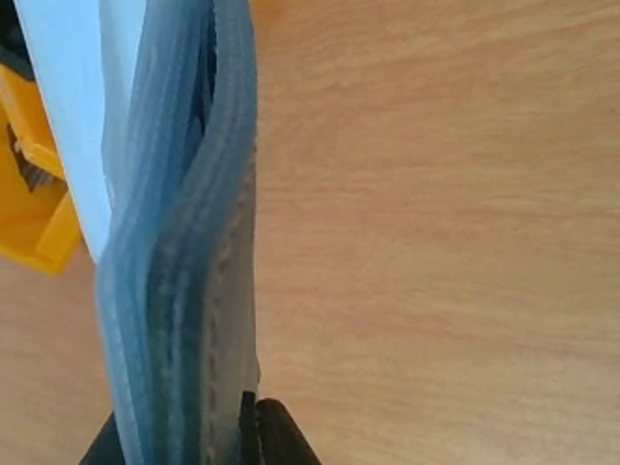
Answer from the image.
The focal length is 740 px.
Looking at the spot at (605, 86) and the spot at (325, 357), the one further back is the spot at (325, 357).
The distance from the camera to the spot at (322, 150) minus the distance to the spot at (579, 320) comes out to nine centimetres.
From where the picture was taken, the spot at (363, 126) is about forty-one centimetres away.
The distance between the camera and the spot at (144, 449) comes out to seven centimetres.
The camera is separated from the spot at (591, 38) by thirty-two centimetres.
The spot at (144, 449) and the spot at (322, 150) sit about thirty-seven centimetres from each other.
